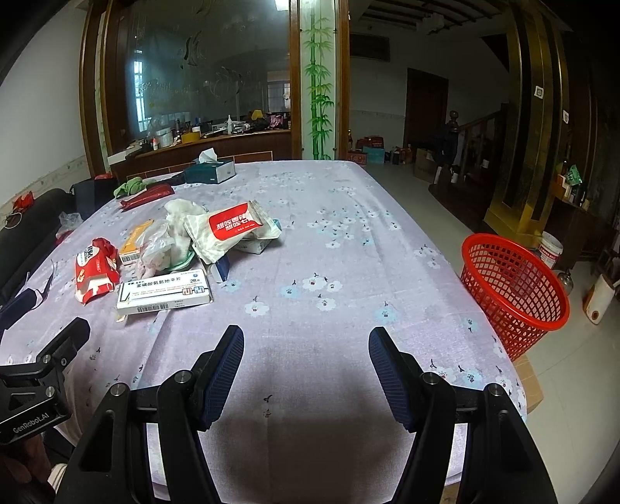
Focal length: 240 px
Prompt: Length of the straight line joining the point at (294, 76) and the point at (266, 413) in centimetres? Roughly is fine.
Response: 130

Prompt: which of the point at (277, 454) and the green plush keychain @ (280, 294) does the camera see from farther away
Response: Green plush keychain not visible

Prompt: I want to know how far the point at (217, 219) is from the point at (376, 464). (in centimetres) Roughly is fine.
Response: 29

